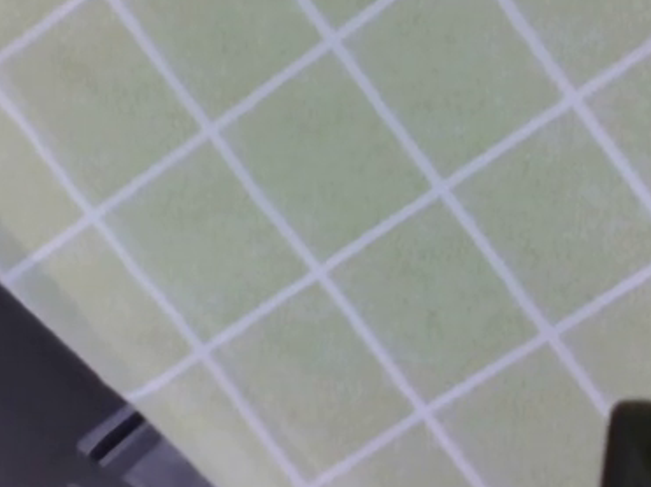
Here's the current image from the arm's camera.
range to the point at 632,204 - 26.1 cm
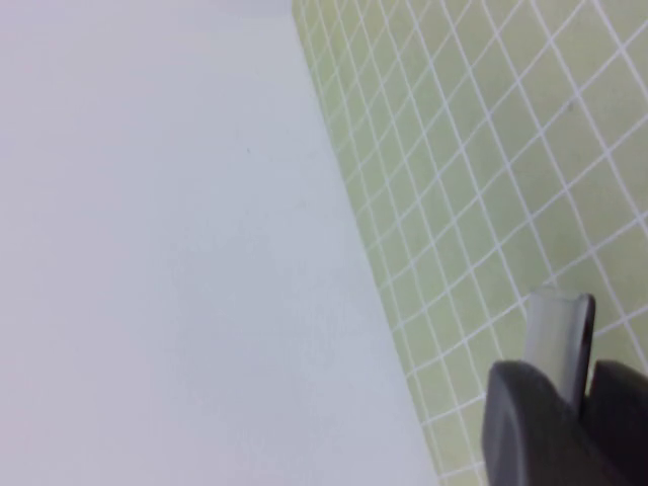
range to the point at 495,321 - 46.9 cm
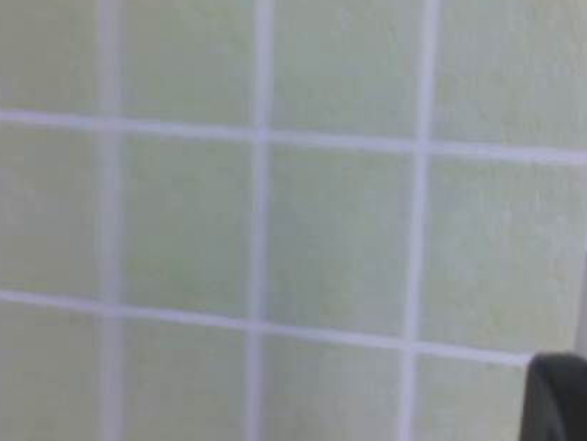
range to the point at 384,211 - 19.5 cm
